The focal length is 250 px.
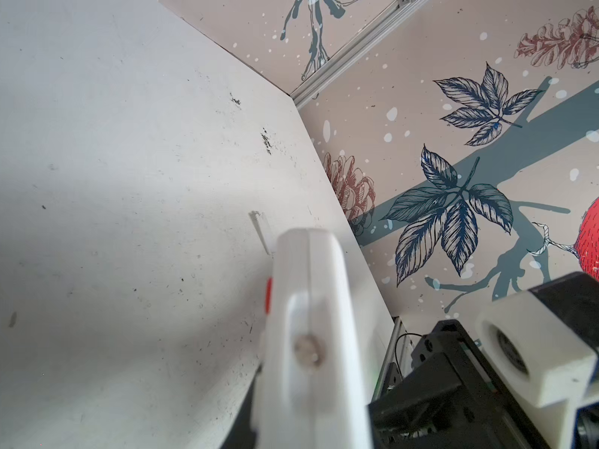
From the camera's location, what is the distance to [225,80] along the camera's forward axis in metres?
0.48

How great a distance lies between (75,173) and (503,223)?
2.590 feet

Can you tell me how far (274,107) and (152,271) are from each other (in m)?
0.52

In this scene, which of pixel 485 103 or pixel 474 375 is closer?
pixel 474 375

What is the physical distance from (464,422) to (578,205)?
65.7 cm

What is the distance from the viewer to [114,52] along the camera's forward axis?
11.43 inches

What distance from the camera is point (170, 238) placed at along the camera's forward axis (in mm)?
253

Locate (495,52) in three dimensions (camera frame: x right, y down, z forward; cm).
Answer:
(46.6, -38.2, 59.3)

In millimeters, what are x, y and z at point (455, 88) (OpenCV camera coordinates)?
(396, -323, 636)

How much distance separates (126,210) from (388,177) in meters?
0.67

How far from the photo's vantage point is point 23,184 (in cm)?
17.7

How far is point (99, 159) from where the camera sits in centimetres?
22.6

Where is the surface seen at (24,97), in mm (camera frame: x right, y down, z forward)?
(-219, -95, 199)

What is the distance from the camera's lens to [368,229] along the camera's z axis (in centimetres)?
77.9

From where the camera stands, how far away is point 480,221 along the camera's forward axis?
2.079 ft

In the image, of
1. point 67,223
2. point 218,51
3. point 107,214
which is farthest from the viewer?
point 218,51

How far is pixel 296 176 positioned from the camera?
1.889 feet

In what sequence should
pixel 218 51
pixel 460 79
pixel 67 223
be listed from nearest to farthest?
pixel 67 223 → pixel 218 51 → pixel 460 79

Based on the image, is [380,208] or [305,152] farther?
[380,208]

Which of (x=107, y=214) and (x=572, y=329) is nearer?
(x=572, y=329)

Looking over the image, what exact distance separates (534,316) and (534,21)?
77.5cm

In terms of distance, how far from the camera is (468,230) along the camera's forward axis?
25.52 inches

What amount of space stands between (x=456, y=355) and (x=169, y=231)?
260mm
